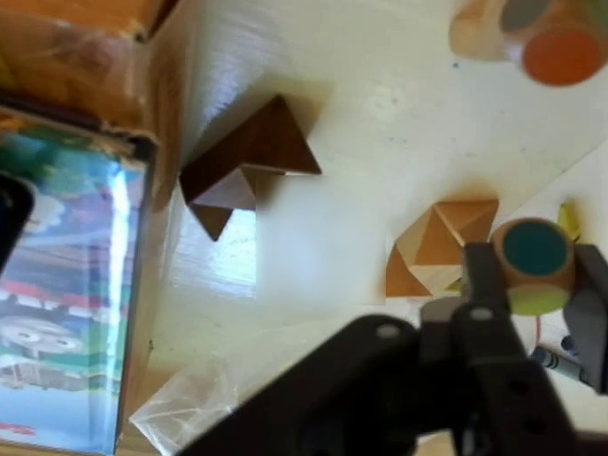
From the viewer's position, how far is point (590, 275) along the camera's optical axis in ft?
0.455

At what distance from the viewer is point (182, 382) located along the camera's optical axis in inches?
9.58

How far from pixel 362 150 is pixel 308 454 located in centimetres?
14.6

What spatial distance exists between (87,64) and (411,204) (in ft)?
0.460

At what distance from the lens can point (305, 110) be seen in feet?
0.703

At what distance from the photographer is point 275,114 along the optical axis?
0.213 metres

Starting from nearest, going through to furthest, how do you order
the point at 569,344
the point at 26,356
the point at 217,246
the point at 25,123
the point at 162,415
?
the point at 25,123 < the point at 162,415 < the point at 26,356 < the point at 217,246 < the point at 569,344

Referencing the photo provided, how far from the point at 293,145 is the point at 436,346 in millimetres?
104

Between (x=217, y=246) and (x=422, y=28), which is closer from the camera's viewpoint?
(x=422, y=28)

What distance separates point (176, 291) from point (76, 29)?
22.0 centimetres

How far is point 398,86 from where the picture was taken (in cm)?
19.8

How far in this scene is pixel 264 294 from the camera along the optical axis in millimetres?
327

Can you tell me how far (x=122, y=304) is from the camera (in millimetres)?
205

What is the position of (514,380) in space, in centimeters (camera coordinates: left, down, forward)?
(-3.2, 2.3, 9.5)

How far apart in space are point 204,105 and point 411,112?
0.068 metres

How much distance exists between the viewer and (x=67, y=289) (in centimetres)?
20.2

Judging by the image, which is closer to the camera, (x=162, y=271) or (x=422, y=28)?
(x=422, y=28)

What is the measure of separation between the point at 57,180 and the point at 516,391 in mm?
113

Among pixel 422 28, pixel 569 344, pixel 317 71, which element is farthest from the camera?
pixel 569 344

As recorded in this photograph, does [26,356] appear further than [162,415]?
Yes

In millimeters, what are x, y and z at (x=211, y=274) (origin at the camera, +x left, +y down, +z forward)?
(42, 22, 317)

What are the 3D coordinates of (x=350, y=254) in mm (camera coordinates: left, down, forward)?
(-21, 12, 285)

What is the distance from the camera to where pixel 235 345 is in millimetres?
383
